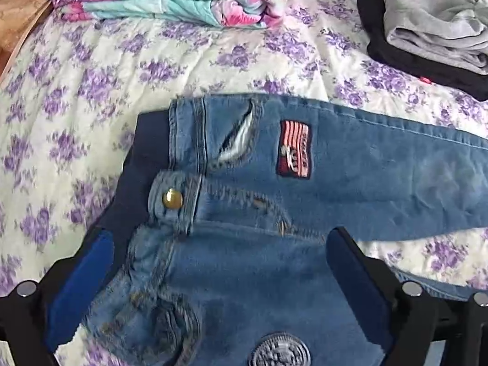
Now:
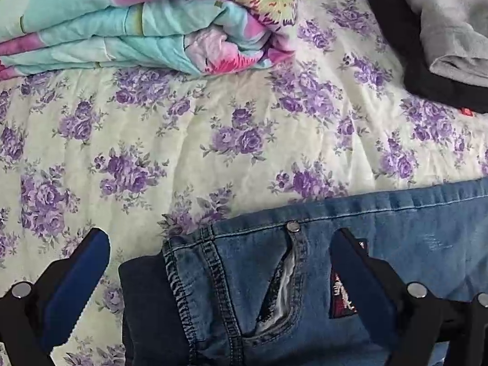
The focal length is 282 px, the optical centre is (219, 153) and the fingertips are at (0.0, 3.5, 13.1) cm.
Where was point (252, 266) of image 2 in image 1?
[224, 118]
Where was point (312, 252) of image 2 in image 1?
[266, 116]
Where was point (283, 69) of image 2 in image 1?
[273, 29]
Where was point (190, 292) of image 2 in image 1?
[180, 124]
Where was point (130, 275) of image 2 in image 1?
[145, 119]
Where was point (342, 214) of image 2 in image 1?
[292, 103]
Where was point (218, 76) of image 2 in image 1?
[230, 29]
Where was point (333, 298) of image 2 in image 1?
[279, 157]
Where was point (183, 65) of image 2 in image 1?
[208, 17]
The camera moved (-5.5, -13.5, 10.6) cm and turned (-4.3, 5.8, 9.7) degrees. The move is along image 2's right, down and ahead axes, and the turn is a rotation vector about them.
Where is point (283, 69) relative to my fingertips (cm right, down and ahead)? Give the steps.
Same point in image 1: (273, 29)
Lens distortion: too large to triangulate
Depth by eye ≈ 26.5 cm
Right of the camera ≈ 6.4 cm
Down from the camera ≈ -8.3 cm
From the fingertips = (right, down, depth) - fingertips = (6.4, -8.3, 26.5) - (0.0, 3.5, 13.1) = (6.4, -11.8, 13.4) cm
Would the fingertips close on that exact spot? no
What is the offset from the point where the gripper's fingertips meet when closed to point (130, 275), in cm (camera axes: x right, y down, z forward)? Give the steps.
Same point in image 1: (145, 119)
Lens distortion: too large to triangulate
Depth by eye ≈ 18.3 cm
Right of the camera ≈ -6.4 cm
Down from the camera ≈ 8.8 cm
From the fingertips = (right, down, depth) - fingertips = (-6.4, 8.8, 18.3) - (0.0, 3.5, 13.1) = (-6.4, 5.3, 5.2) cm
Would the fingertips close on that exact spot? no
